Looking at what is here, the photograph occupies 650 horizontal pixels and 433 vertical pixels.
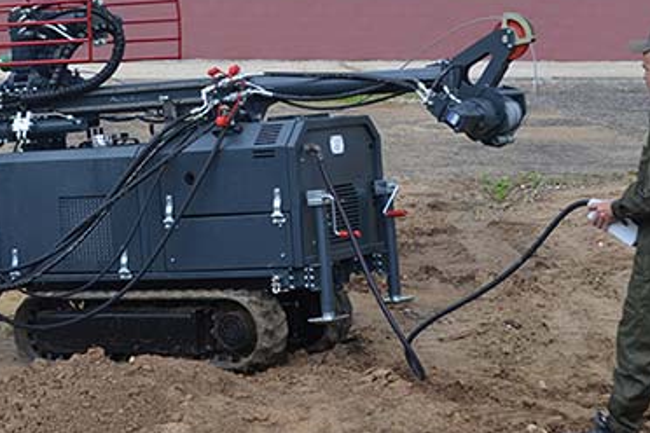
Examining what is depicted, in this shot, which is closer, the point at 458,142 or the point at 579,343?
the point at 579,343

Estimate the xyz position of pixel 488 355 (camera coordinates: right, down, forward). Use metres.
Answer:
(1.01, 0.86, 10.11)

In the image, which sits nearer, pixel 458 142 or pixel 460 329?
pixel 460 329

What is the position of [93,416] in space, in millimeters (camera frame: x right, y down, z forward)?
(-1158, 1001, 8097)

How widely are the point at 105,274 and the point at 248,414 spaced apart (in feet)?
5.76

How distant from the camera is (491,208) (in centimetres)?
1413

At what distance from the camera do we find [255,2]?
21524 mm

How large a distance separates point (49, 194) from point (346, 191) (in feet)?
5.85

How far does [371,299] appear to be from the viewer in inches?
449

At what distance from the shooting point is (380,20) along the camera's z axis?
2180 cm

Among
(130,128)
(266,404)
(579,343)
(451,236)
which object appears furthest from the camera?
(130,128)

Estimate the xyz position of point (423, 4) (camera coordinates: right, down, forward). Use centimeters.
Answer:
(133, -286, 2186)

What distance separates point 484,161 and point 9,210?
7141 millimetres

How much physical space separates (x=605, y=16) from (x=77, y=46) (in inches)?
541

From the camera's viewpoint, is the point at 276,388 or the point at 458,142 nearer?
the point at 276,388

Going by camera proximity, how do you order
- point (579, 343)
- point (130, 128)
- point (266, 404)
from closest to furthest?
point (266, 404) < point (579, 343) < point (130, 128)

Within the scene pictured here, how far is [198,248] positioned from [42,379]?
125 cm

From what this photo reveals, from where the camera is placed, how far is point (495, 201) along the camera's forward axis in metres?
14.3

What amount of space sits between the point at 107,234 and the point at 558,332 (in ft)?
10.0

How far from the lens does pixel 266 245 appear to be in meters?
9.14

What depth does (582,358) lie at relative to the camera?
32.7 ft

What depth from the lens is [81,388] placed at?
8.38 meters

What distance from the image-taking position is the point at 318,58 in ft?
71.1
